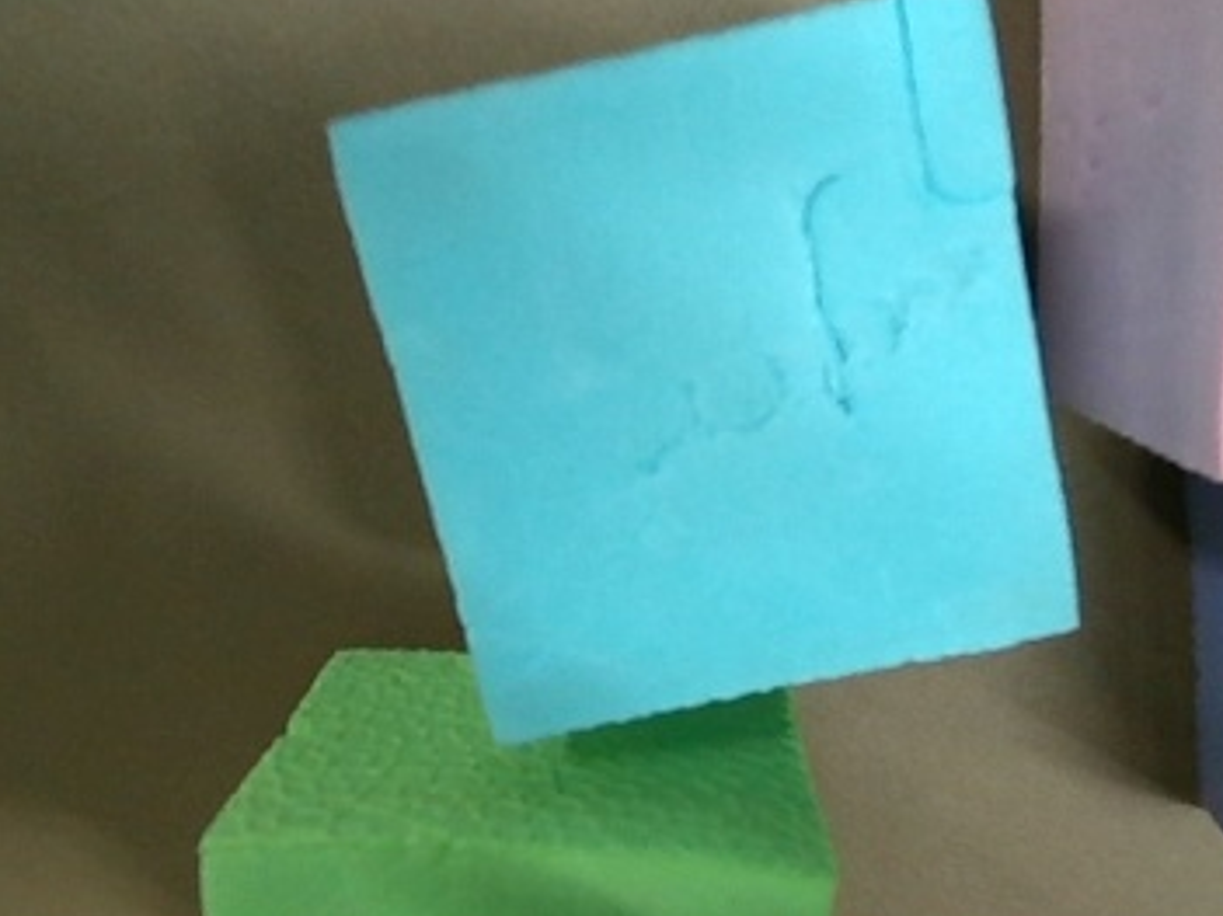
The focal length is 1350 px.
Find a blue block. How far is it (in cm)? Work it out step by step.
Location: (702, 304)
Opposite edges: (652, 49), (805, 682)
Size in the image = √((805 − 652)² + (682 − 49)²) = 651 px
True size ≈ 5.8 cm
Distance = focal length × true size / size in the image = 1350 × 5.8 / 651 = 12.0 cm
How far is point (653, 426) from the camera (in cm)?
11.7
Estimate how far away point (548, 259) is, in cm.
11.4
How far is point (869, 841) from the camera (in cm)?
19.7
